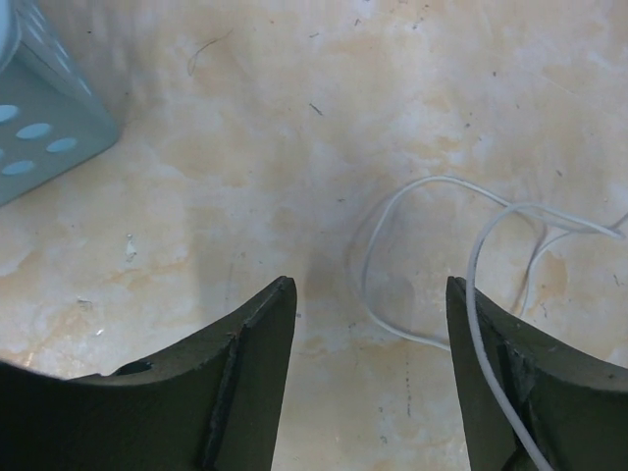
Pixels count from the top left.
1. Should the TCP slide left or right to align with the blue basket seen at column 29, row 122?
Left
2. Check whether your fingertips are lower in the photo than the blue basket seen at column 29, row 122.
Yes
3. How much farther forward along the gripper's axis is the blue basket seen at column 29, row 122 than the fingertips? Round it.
2 cm
